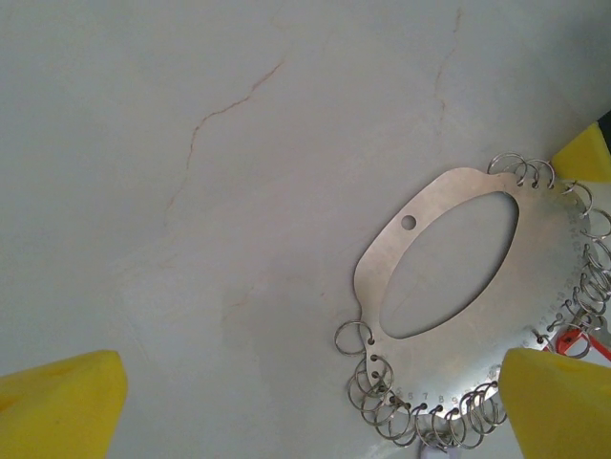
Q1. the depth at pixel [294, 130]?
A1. Relative to the camera, pixel [294, 130] sits at a depth of 9.2 inches.

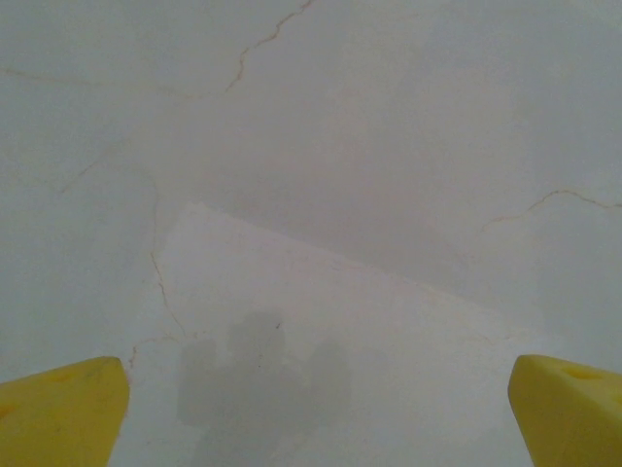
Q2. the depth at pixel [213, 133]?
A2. Relative to the camera, pixel [213, 133] sits at a depth of 8.9 inches.

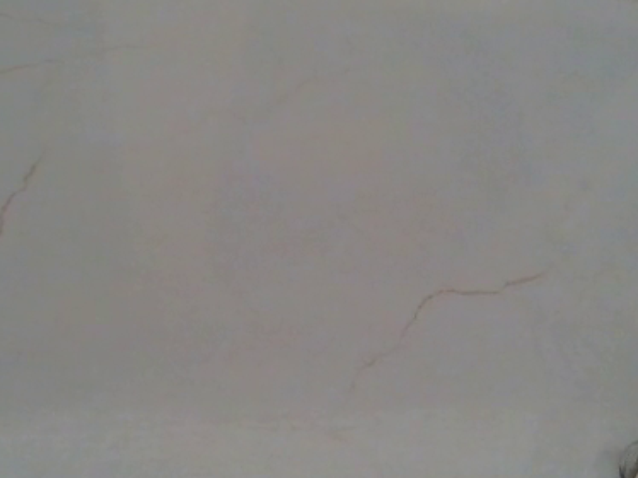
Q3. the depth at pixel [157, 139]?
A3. Relative to the camera, pixel [157, 139] sits at a depth of 13.9 inches.

